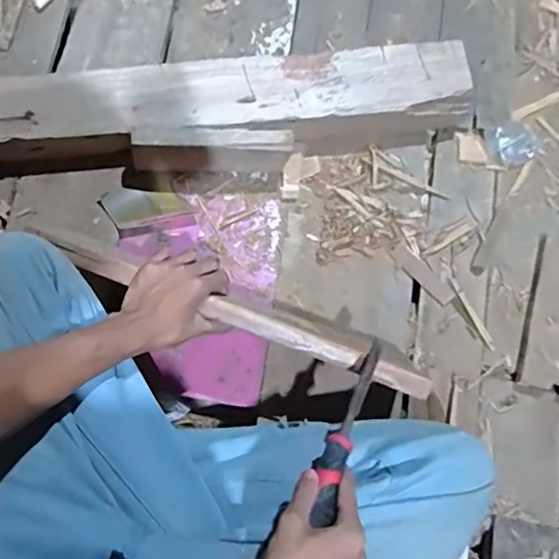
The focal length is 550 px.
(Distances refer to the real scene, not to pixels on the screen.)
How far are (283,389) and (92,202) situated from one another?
359mm

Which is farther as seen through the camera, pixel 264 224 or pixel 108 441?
pixel 264 224

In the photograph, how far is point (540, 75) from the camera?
897mm

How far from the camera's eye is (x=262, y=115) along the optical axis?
74.7 cm

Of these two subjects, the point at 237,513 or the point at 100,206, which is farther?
the point at 100,206

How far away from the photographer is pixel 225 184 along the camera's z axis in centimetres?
76.9

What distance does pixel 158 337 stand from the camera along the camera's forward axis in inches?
21.40

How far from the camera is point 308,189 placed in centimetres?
77.7

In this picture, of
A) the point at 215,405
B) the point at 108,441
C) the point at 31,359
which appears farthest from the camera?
the point at 215,405

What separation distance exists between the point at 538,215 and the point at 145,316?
0.564m

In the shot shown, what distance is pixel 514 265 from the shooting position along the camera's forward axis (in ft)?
2.568

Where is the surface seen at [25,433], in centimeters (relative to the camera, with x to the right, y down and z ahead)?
(-23.0, 14.0, 45.5)

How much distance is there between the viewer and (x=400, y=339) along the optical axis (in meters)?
0.737

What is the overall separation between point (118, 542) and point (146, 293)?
244 millimetres

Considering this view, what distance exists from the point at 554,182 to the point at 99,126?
626 millimetres

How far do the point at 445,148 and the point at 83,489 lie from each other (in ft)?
2.167

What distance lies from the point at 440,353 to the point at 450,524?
252 mm

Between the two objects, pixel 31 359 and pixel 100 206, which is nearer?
pixel 31 359

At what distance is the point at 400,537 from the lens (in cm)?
50.3

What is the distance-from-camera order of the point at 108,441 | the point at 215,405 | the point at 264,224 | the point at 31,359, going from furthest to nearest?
the point at 264,224 > the point at 215,405 > the point at 108,441 > the point at 31,359

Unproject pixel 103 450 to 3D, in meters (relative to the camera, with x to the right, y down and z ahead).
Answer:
(-0.172, 0.167, 0.498)

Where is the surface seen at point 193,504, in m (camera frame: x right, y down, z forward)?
(-0.086, 0.223, 0.515)

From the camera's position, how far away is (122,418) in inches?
20.84
